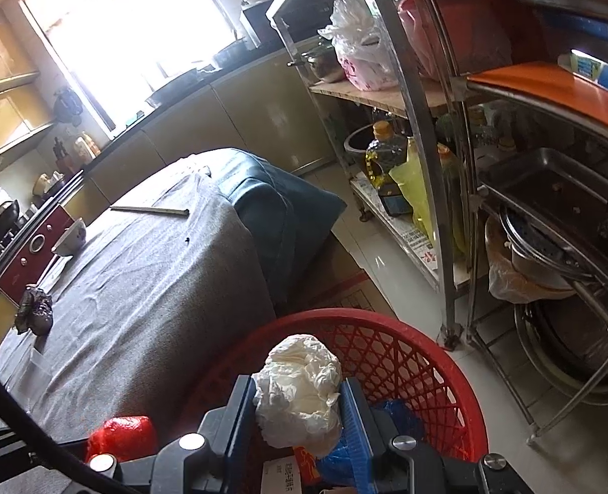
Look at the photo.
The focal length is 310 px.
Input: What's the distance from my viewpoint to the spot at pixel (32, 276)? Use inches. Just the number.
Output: 32.6
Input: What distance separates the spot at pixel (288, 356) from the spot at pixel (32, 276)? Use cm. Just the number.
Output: 123.4
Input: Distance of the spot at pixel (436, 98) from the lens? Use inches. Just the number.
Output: 15.7
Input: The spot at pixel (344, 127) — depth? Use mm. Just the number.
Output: 1131
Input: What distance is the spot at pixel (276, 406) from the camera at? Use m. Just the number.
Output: 0.102
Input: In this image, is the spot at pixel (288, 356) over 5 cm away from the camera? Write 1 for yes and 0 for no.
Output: 1
